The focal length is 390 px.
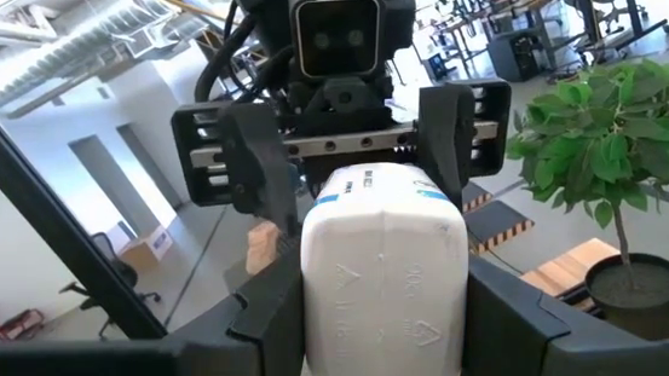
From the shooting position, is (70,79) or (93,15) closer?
(93,15)

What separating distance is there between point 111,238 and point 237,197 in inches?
218.85

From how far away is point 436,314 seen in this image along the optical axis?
0.08 metres

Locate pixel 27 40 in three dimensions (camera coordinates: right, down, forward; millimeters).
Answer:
(-2869, -1378, 3715)

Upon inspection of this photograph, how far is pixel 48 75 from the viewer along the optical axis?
4.41 metres

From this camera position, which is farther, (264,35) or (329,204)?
(264,35)

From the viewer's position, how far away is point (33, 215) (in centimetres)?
46.6

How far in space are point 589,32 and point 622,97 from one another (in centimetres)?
507.5

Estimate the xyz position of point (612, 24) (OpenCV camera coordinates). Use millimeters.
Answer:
(3173, -1860, 4372)

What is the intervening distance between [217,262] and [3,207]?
2.26m

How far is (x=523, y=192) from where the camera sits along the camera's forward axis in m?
2.79

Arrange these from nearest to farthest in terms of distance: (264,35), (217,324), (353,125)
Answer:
(217,324), (353,125), (264,35)

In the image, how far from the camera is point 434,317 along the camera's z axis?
82 mm

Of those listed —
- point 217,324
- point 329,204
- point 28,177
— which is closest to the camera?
point 217,324

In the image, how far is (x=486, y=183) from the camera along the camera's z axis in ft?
10.44

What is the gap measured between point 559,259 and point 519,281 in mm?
861

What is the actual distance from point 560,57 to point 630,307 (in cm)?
494.5

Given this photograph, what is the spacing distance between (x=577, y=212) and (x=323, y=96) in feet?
8.41

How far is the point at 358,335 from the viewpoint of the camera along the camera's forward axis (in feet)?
0.27

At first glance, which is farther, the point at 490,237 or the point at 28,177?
the point at 490,237

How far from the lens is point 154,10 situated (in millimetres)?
4089

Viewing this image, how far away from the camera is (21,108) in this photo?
4530 mm

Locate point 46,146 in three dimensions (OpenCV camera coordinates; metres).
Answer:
(-3.387, -0.483, 4.666)
